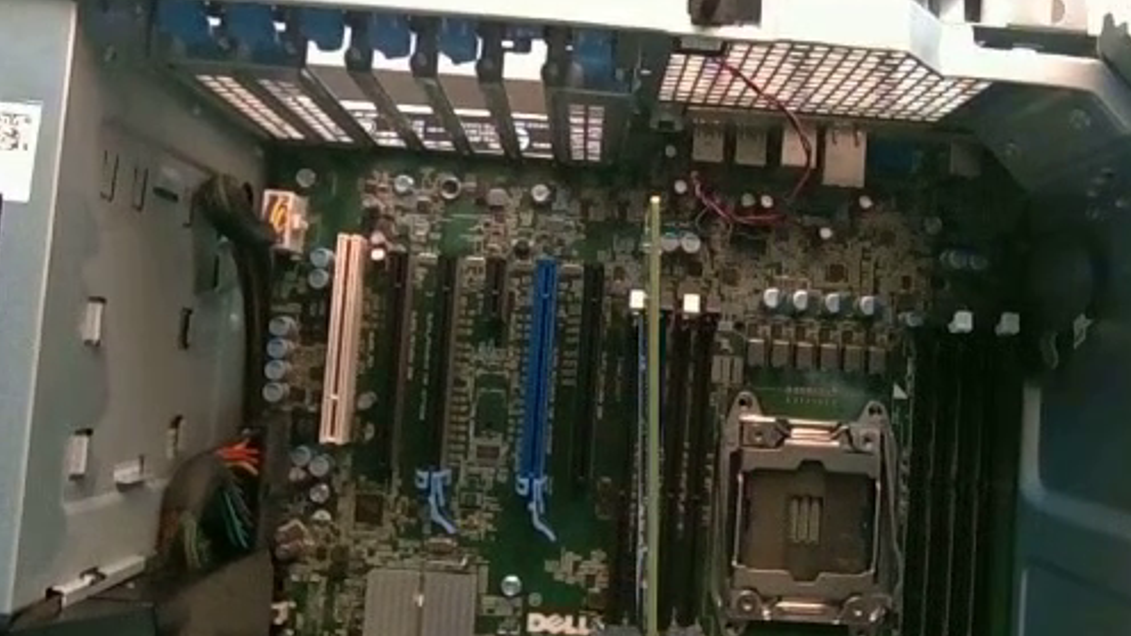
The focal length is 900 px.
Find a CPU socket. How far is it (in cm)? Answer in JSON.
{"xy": [806, 541], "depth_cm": 37.8}
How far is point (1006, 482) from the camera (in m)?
0.384
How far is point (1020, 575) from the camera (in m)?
0.377
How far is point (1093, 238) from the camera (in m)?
0.339
